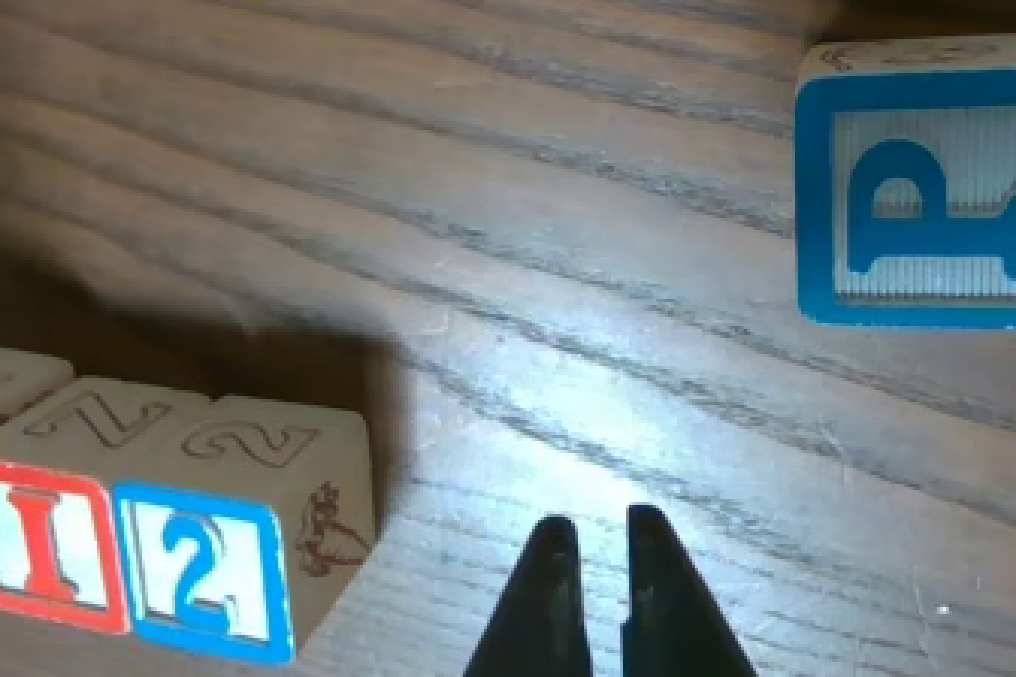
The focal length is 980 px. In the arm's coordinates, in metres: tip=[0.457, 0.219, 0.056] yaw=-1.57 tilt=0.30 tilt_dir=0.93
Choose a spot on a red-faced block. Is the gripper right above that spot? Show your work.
Red-faced block: at (40, 469)
Spot straight below the gripper: (670, 362)
Gap right in the image ≈ -0.095 m
Gap up in the image ≈ -0.017 m
Image right, in the arm's axes = (cos(yaw), sin(yaw)) = (cos(-1.57), sin(-1.57)) = (0.001, -1.000)
Image up, in the arm's axes = (-sin(yaw), cos(yaw)) = (1.000, 0.001)
Move = gap right × image right + gap up × image up = -0.095 × (0.001, -1.000) + (-0.017) × (1.000, 0.001) = (-0.017, 0.095) m
New position = tip + move = (0.457, 0.219) + (-0.017, 0.095) = (0.440, 0.314) m
Length of the move = √((-0.017)² + 0.095²) = 0.097 m
Lined up (within 0.02 m)? 0.097 ≥ 0.02, so no
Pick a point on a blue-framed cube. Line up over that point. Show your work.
Blue-framed cube: at (207, 590)
Spot straight below the gripper: (670, 362)
Gap right in the image ≈ -0.068 m
Gap up in the image ≈ -0.034 m
Image right, in the arm's axes = (cos(yaw), sin(yaw)) = (cos(-1.57), sin(-1.57)) = (0.001, -1.000)
Image up, in the arm's axes = (-sin(yaw), cos(yaw)) = (1.000, 0.001)
Move = gap right × image right + gap up × image up = -0.068 × (0.001, -1.000) + (-0.034) × (1.000, 0.001) = (-0.034, 0.068) m
New position = tip + move = (0.457, 0.219) + (-0.034, 0.068) = (0.423, 0.287) m
Length of the move = √((-0.034)² + 0.068²) = 0.076 m
Already lined up (within 0.02 m)? 0.076 ≥ 0.02, so no
